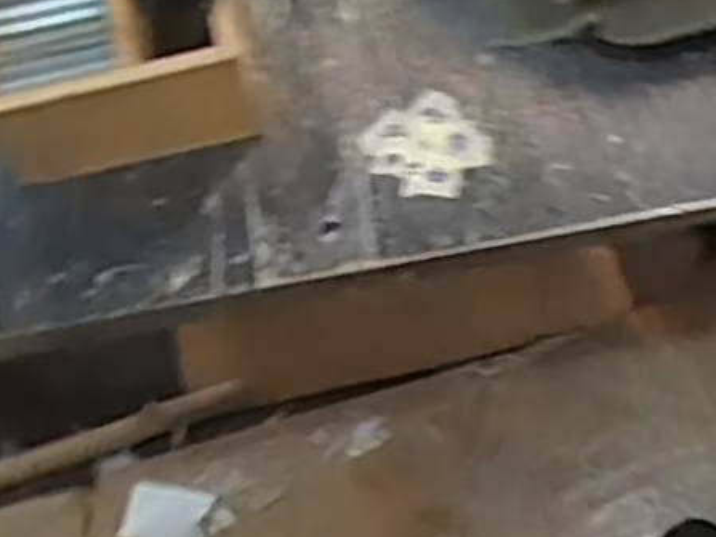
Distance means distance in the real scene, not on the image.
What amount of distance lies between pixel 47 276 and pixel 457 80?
0.397m

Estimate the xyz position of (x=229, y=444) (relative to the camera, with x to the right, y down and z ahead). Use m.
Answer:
(-0.176, 0.243, 1.479)

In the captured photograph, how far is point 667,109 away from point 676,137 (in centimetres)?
2.8

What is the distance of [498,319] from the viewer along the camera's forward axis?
1653mm

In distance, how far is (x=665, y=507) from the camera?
1.322 m

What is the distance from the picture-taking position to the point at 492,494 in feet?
4.307

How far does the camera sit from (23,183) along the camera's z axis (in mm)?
923

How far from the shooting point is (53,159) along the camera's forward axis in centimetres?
89.0

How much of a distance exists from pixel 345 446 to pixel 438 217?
63.9cm

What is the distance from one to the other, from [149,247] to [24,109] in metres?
0.159

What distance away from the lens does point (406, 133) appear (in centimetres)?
93.7

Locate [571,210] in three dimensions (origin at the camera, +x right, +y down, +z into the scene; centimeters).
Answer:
(18.7, -5.1, 90.4)

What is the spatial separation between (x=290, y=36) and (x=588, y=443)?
67.7cm

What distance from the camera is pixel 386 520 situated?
1.298m

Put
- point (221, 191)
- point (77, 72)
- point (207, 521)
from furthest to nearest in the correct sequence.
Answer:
point (207, 521)
point (221, 191)
point (77, 72)

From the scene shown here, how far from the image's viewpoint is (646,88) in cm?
94.0

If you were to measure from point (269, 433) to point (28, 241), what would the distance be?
2.106 feet

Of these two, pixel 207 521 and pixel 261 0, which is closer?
pixel 261 0

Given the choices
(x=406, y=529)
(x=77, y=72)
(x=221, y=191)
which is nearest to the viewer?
(x=77, y=72)

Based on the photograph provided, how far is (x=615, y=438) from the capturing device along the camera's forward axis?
1.337 meters

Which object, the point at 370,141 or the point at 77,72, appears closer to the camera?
the point at 77,72

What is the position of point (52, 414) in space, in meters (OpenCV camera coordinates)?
(-0.515, 0.244, 1.823)

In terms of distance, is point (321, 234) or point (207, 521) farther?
point (207, 521)
